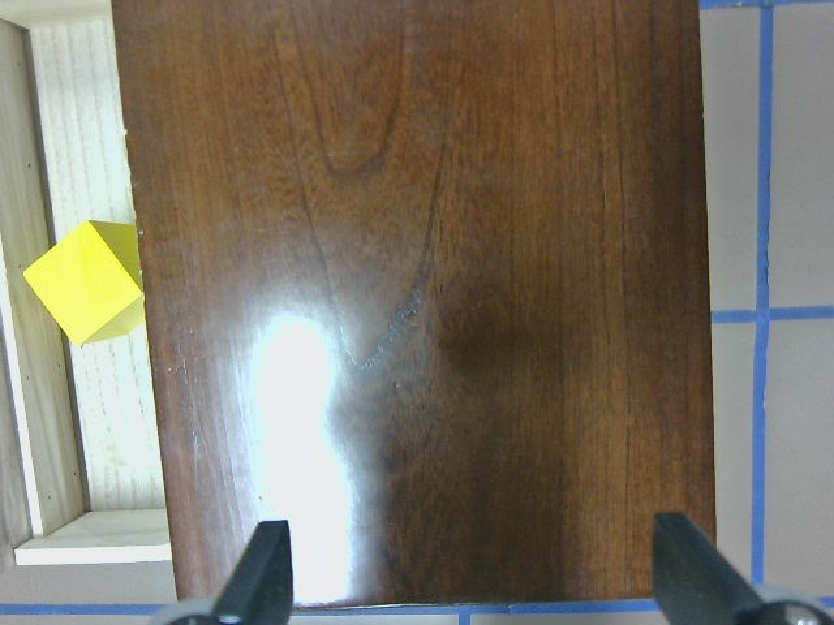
> In order to align with the block at (85, 280), should the arm translate left or right?
left
> The block at (85, 280): how far in front of the fingers, along the direction the hand points (centimetres)?
roughly 17.1 cm
> vertical gripper-frame offset to the block at (85, 280) (centimetres)?
5.7 cm up
